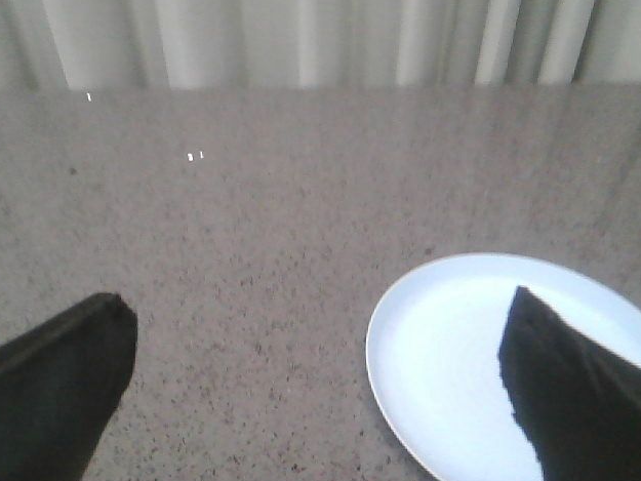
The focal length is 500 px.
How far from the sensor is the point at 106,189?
0.475 m

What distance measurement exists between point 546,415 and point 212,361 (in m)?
0.268

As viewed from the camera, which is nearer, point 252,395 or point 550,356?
point 550,356

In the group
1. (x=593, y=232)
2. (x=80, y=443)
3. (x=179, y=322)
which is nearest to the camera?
(x=80, y=443)

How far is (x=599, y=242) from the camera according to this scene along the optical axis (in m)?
0.409

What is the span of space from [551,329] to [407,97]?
1.902 feet

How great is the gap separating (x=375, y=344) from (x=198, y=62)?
18.74 inches

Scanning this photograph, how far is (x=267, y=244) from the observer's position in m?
0.412

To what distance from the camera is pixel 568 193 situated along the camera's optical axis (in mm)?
461

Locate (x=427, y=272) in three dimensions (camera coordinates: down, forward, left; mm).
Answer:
(23, 361, -76)

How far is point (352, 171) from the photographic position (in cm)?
49.3

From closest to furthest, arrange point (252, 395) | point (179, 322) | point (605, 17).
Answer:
point (252, 395)
point (179, 322)
point (605, 17)

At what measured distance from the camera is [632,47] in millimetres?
647

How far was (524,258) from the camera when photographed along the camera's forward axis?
36.8 cm

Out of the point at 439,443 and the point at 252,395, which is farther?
the point at 252,395

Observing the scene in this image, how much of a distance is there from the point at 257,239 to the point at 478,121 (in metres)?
0.310

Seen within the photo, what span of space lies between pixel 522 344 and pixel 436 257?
31.1 centimetres

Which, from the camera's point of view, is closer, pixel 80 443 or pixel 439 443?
pixel 80 443

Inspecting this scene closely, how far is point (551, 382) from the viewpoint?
0.274ft

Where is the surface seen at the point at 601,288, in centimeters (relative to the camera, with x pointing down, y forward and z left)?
(3.2, 34.5, -19.0)

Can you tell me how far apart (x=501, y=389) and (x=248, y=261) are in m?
0.201

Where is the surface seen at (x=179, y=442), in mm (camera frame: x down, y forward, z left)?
(112, 286, 78)

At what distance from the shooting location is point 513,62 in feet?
2.179
